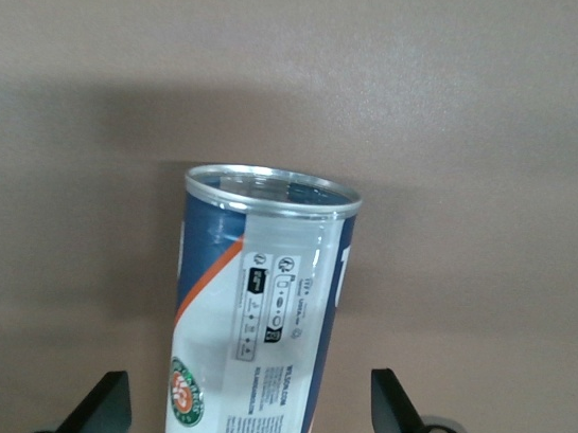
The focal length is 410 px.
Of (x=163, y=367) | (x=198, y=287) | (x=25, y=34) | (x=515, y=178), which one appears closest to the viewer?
(x=198, y=287)

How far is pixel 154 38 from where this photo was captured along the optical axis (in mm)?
180

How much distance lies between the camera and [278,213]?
0.134 meters

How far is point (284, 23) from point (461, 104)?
0.090m

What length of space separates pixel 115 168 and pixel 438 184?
0.158m

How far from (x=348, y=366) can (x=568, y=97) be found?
0.176 m

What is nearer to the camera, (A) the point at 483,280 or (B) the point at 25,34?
(B) the point at 25,34

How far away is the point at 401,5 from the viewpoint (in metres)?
0.182

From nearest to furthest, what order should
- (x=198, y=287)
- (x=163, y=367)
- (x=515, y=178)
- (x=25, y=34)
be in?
1. (x=198, y=287)
2. (x=25, y=34)
3. (x=515, y=178)
4. (x=163, y=367)

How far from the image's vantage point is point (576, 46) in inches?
7.49

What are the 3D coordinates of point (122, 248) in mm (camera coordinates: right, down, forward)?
(-85, 16, 206)

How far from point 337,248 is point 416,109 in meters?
0.086

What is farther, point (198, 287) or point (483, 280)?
point (483, 280)

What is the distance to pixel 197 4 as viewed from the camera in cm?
17.8

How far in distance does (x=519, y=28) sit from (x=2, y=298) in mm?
285

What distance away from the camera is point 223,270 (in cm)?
13.8

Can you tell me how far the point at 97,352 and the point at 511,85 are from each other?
0.252 m

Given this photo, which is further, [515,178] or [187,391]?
[515,178]

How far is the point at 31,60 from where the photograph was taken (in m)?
0.180

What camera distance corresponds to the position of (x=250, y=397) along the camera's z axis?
0.150 m

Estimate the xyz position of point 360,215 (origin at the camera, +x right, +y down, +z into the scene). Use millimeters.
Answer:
(35, 0, 207)

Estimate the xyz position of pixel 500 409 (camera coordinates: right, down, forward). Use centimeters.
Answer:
(12.7, 11.6, 24.5)

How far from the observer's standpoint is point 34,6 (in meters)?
0.175
